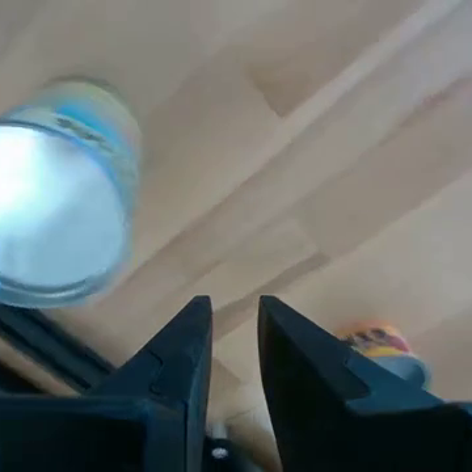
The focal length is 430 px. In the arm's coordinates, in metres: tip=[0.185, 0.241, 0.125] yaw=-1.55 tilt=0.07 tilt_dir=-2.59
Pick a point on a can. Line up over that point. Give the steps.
Can: pixel (25, 211)
Spot straight below the gripper: (204, 175)
Gap right in the picture ≈ -0.063 m
Gap up in the picture ≈ 0.015 m, after correcting for the viewing angle (in raw pixels, the point is below the landing spot)
Picture right, in the arm's axes = (cos(yaw), sin(yaw)) = (cos(-1.55), sin(-1.55)) = (0.021, -1.000)
Picture up, in the arm's axes = (-sin(yaw), cos(yaw)) = (1.000, 0.021)
Move = gap right × picture right + gap up × picture up = -0.063 × (0.021, -1.000) + 0.015 × (1.000, 0.021) = (0.014, 0.063) m
Target = tip + move = (0.185, 0.241) + (0.014, 0.063) = (0.199, 0.304) m
Length of the move = √(0.014² + 0.063²) = 0.065 m
Already lined up (within 0.02 m)? 0.065 ≥ 0.02, so no
